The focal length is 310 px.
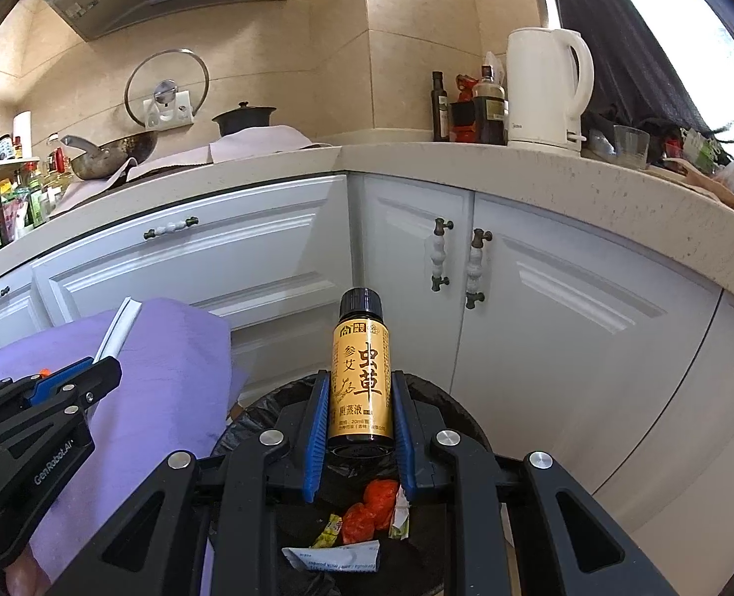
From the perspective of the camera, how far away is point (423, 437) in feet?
0.260

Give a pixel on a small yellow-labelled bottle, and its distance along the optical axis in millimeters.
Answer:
(361, 382), 105 millimeters

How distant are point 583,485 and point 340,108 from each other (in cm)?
113.4

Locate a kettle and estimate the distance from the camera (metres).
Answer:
(544, 85), 0.370 metres

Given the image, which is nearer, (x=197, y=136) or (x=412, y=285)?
(x=412, y=285)

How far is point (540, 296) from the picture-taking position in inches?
13.18

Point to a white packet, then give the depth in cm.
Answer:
(331, 559), 22.3 cm

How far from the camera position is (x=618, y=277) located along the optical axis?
229mm

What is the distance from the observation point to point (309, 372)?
90.0 centimetres

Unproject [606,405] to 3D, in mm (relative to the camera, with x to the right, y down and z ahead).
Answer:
(282, 123, 259)

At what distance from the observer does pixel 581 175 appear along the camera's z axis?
21.5 cm

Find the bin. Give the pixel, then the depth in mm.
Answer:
[262,417], 310 mm

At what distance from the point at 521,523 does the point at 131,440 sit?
251mm

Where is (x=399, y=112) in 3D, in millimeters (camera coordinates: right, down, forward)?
(95, -527, 747)

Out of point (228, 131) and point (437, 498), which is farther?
point (228, 131)

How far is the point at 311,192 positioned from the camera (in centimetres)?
62.9

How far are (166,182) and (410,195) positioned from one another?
491 mm

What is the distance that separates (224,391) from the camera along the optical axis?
1.050 feet

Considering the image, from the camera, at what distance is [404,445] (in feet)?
0.253

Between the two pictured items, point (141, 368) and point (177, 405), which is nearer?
point (177, 405)

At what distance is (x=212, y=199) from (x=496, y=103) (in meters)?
0.688
